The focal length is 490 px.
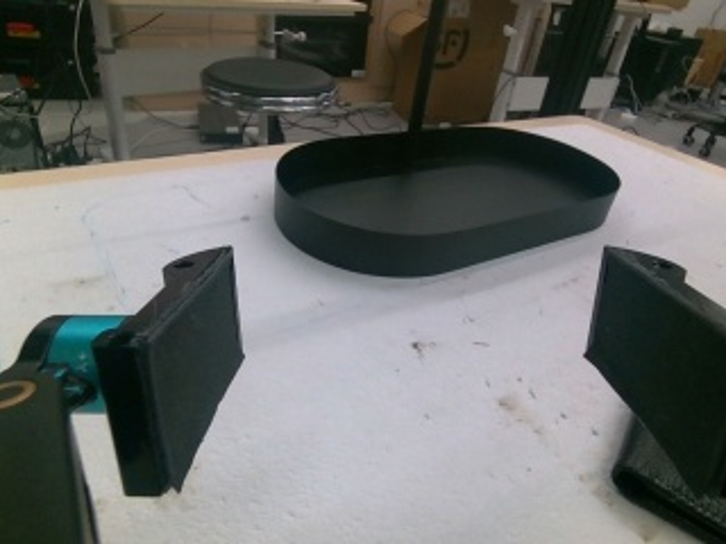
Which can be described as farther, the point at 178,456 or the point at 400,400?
the point at 400,400

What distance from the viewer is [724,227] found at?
43.5 centimetres

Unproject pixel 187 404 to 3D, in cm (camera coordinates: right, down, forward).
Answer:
(-2.9, 2.2, 8.0)

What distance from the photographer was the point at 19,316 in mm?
233

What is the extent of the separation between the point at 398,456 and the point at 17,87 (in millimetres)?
1660

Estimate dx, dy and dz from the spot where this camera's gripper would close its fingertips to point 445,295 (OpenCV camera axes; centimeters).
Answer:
(3.6, 0.8, 17.5)

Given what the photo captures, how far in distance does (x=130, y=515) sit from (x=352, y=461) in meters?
0.078

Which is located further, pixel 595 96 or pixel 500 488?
pixel 595 96

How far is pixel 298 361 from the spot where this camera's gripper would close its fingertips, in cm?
13.0

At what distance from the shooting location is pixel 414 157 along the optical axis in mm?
431

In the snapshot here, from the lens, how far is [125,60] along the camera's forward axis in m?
1.521

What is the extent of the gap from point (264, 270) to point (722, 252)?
14.47 inches

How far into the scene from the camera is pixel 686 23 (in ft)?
12.176

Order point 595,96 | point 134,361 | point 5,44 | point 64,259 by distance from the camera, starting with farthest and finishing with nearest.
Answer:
point 595,96, point 5,44, point 64,259, point 134,361

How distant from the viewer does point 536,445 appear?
0.204 m

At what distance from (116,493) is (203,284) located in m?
0.124

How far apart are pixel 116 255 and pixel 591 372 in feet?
0.876

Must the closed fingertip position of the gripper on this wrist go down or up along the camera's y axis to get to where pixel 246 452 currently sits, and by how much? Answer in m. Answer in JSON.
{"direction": "down", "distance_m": 0.062}

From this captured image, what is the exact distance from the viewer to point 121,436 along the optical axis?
0.235 feet

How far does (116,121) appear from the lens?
1.586 m

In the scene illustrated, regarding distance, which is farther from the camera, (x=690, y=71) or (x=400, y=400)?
(x=690, y=71)

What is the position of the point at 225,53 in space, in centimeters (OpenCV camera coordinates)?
(-46.4, -74.2, 166.1)

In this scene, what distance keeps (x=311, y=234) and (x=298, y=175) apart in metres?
0.092

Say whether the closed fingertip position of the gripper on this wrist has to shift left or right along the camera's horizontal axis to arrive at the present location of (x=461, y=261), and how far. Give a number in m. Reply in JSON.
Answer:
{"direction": "right", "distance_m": 0.050}

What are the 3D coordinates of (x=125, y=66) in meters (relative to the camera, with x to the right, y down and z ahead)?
(-0.739, -0.641, 1.531)

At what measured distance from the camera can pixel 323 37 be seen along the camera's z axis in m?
2.663

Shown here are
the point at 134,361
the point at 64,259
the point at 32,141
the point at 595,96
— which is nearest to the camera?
the point at 134,361
